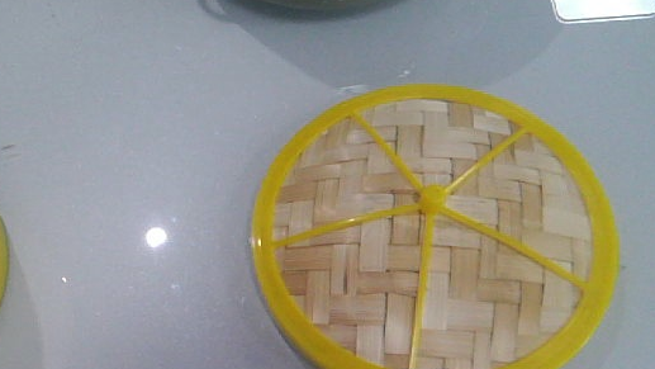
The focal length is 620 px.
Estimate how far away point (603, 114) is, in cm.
43.9
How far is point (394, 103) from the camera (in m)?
0.43
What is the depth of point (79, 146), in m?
0.47
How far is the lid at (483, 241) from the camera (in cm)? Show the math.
Actual span: about 21.7 cm
Opposite edges: (252, 234), (616, 246)
Apparent span = sqrt((616 - 252)^2 + (246 - 234)^2) = 364 px
Distance = focal length * actual span / apparent span = 620 * 21.7 / 364 = 37.0 cm
